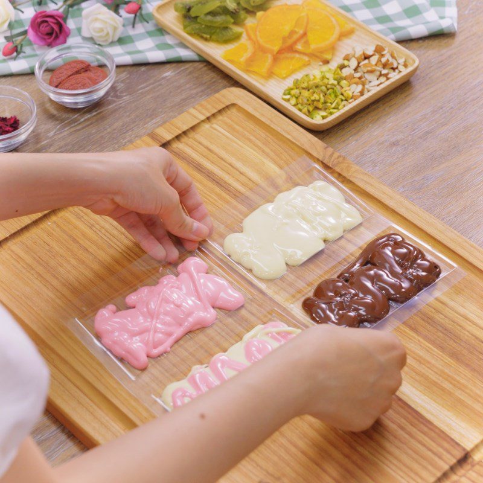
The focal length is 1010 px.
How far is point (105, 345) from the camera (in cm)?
83.4
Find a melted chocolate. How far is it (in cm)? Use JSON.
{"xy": [372, 284], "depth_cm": 85.0}
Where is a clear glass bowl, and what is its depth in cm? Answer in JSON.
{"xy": [75, 55], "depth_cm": 106.3}
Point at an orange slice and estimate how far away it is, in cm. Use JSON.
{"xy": [277, 26], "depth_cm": 106.0}
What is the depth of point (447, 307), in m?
0.853
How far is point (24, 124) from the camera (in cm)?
101.5
